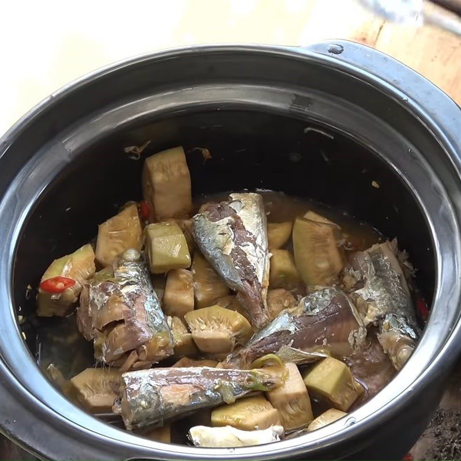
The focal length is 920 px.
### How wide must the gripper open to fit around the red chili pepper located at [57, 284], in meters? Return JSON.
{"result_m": 0.008}

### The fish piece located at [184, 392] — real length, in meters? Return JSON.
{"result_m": 0.078}

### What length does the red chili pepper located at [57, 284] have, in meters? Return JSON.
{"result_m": 0.018}

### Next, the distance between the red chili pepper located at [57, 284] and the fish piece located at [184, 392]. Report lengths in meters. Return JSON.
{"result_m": 0.093}

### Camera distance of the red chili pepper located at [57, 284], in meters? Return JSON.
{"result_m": 0.467}

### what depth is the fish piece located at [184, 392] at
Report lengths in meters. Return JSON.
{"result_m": 0.423}

